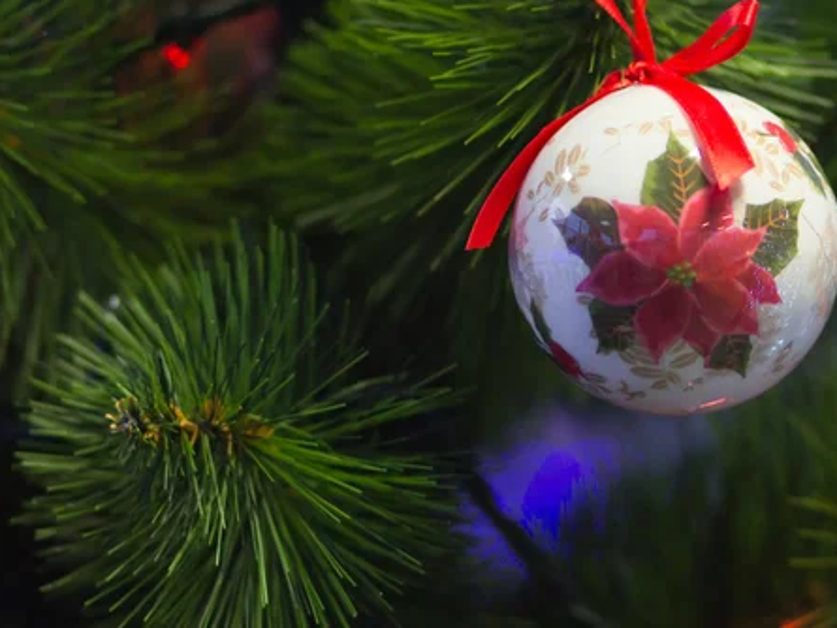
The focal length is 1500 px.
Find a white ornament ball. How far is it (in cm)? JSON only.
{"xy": [672, 254], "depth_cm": 33.3}
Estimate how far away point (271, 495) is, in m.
0.346
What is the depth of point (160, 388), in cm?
33.8
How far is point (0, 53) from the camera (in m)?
0.389
